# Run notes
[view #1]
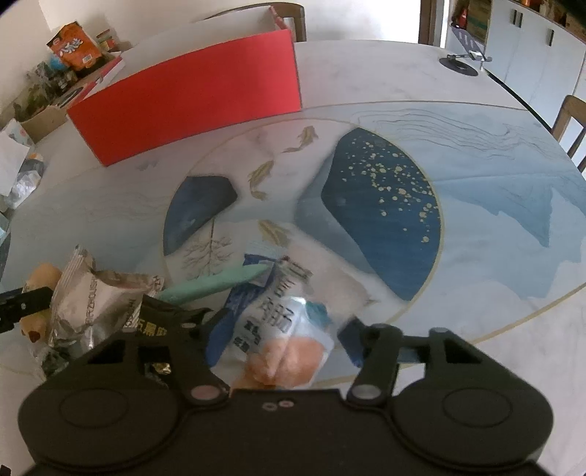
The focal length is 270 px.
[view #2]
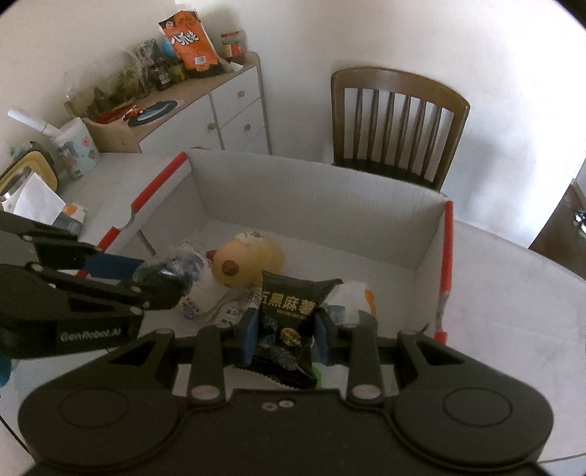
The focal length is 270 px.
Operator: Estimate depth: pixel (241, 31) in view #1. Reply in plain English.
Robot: Its depth is about 33.7 cm.
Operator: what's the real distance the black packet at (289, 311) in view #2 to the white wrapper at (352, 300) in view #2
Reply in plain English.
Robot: That's roughly 8.7 cm.
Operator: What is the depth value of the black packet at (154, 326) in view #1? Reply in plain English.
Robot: The black packet at (154, 326) in view #1 sits about 14.8 cm away.
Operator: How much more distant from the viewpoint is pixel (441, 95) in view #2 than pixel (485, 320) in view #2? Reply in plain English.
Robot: About 39.7 cm.
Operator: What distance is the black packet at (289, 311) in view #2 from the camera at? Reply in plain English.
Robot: About 14.0 cm.
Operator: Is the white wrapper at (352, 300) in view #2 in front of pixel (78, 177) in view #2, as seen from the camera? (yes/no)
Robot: Yes
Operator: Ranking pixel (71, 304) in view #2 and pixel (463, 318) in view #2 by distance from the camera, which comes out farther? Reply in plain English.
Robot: Pixel (463, 318) in view #2 is deeper.
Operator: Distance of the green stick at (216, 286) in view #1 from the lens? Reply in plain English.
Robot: Roughly 17.4 cm from the viewpoint.
